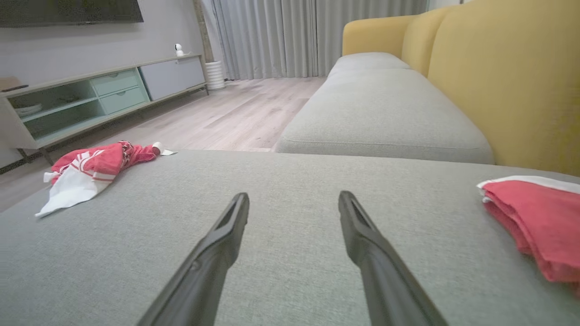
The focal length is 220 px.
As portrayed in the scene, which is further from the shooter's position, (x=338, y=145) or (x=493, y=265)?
(x=338, y=145)

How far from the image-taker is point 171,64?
2.346m

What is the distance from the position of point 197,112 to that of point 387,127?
7.017 feet

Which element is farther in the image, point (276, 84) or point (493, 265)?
point (276, 84)

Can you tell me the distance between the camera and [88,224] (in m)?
0.318

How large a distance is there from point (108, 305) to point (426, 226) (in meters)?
0.348

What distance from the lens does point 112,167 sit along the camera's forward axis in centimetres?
41.1

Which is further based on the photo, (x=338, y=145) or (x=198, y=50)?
(x=198, y=50)

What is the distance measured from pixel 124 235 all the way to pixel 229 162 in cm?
21.6

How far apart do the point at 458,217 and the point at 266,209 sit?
236mm

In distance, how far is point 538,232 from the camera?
0.185m

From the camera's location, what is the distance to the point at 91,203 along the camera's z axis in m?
0.365

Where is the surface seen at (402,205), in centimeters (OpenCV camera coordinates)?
(14.3, 3.1, 28.4)

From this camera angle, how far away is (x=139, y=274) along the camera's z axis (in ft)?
0.782

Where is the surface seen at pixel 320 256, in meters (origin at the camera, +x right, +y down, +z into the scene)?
(0.031, 0.078, 0.230)

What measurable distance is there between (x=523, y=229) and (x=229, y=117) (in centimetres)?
208.2

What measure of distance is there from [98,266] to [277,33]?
3.888m

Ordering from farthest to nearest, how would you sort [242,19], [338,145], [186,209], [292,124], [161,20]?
[242,19]
[161,20]
[292,124]
[338,145]
[186,209]

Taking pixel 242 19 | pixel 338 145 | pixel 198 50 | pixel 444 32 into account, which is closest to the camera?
pixel 338 145

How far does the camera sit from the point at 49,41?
5.153ft

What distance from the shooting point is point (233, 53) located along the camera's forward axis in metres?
3.694

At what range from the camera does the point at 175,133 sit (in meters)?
1.793

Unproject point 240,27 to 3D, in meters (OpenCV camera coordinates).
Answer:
(-0.785, -2.418, 3.449)
